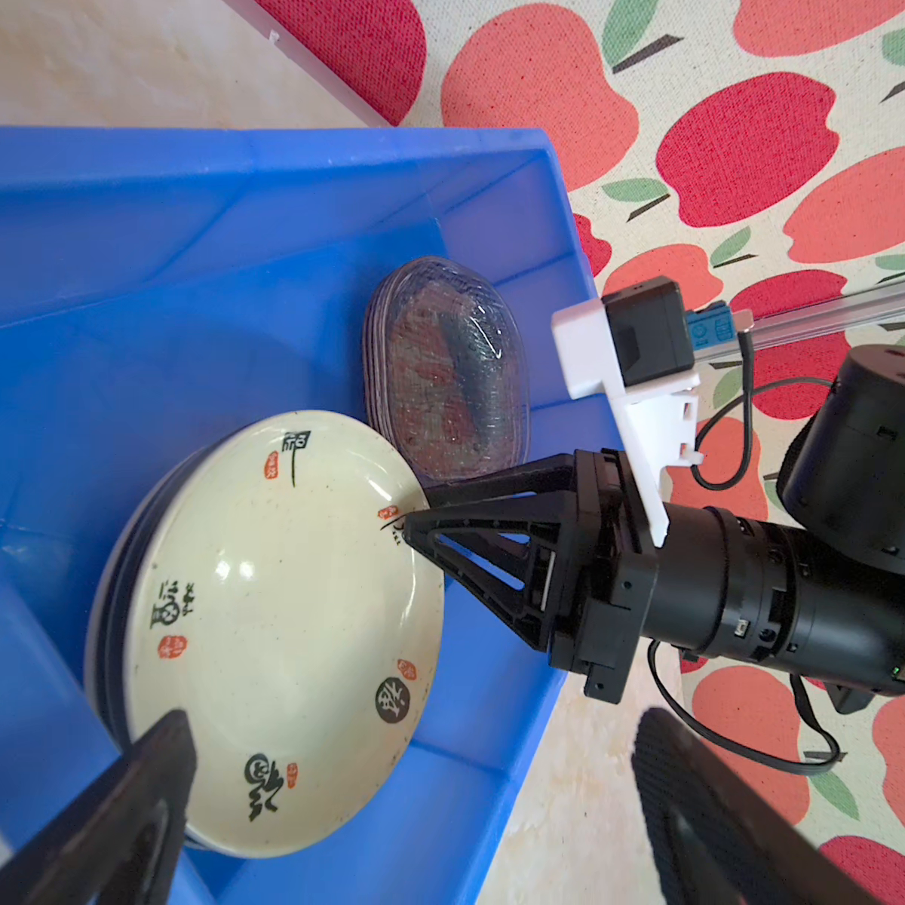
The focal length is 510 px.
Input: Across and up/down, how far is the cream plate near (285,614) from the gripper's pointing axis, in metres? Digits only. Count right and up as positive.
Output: [-0.051, -0.061]
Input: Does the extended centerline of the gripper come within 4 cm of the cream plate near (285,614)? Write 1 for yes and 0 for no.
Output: 0
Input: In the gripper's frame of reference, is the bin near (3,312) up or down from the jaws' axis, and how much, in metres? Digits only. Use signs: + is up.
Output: 0.051
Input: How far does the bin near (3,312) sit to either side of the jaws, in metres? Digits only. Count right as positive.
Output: -0.127
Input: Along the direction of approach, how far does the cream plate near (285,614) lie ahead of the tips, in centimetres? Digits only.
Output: 9.3
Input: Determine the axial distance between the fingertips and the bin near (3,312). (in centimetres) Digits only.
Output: 9.9
